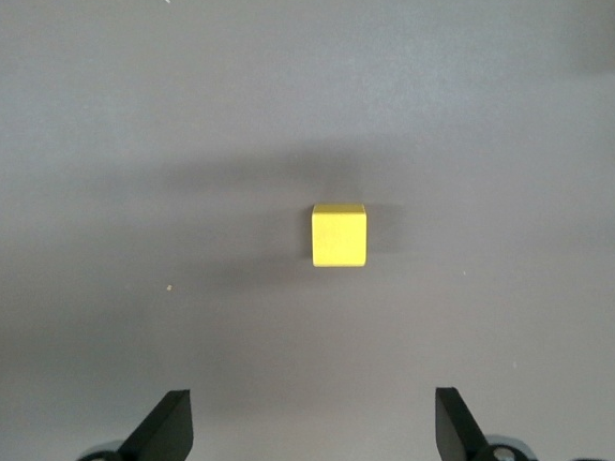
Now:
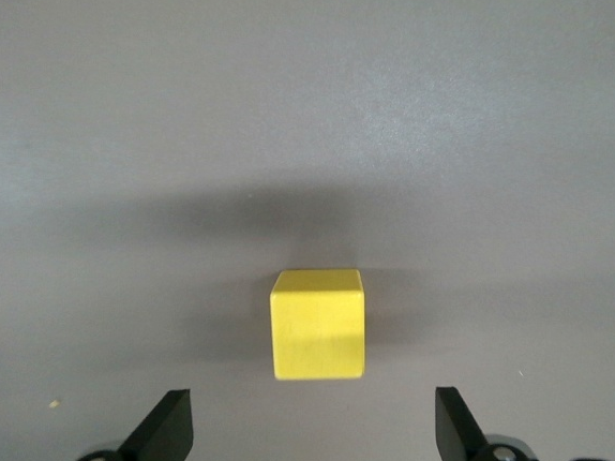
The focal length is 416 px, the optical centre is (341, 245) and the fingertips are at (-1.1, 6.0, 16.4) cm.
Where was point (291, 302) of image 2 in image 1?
[324, 220]
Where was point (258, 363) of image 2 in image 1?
[301, 261]
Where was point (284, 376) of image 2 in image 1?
[318, 264]
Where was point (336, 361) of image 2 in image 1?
[349, 255]
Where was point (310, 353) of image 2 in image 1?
[334, 250]
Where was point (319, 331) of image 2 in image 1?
[340, 238]
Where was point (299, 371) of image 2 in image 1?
[327, 260]
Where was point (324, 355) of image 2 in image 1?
[342, 252]
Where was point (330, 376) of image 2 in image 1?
[345, 264]
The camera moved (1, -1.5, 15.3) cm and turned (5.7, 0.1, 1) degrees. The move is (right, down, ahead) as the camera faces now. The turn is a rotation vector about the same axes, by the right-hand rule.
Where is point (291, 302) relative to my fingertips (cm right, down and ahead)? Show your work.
In image 1: (324, 220)
Lens distortion: small
Corrected for the turn = (324, 220) rotated by (-5.7, -0.1, -1) degrees = (323, 262)
Shift in y = 262 − 302 = -40 px
Pixels from centre = 262 − 245 = 17 px
Depth = (focal length × move down − pixels from centre × move ahead) ÷ shift = (416 × (-1.5) − 17 × 15.3) ÷ (-40) = (-624 − 260.1) ÷ (-40) = -884.1 ÷ (-40) = 22.1 cm
Right of the camera = (x − centre x) × depth ÷ focal length = (291 − 341) × 22.1 ÷ 416 = -2.7 cm
Down from the camera = (y − centre y) × depth ÷ focal length = (302 − 245) × 22.1 ÷ 416 = 3.0 cm
Offset = (right, down, depth) − fingertips = (-2.7, 3.0, 22.1) − (-1.1, 6.0, 16.4) = (-1.6, -3.0, 5.7) cm
Between the fingers? no
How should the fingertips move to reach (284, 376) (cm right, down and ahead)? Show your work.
In image 1: (318, 264)
Lens distortion: small
Corrected for the turn = (318, 264) rotated by (-5.7, -0.1, -1) degrees = (318, 306)
Shift in y = 306 − 376 = -70 px
Pixels from centre = 306 − 245 = 61 px
Depth = (focal length × move down − pixels from centre × move ahead) ÷ shift = (416 × (-1.5) − 61 × 15.3) ÷ (-70) = (-624 − 933.3) ÷ (-70) = -1557.3 ÷ (-70) = 22.2 cm
Right of the camera = (x − centre x) × depth ÷ focal length = (284 − 341) × 22.2 ÷ 416 = -3.0 cm
Down from the camera = (y − centre y) × depth ÷ focal length = (376 − 245) × 22.2 ÷ 416 = 7.0 cm
Offset = (right, down, depth) − fingertips = (-3.0, 7.0, 22.2) − (-1.1, 6.0, 16.4) = (-1.9, 1.0, 5.8) cm
Between the fingers? no
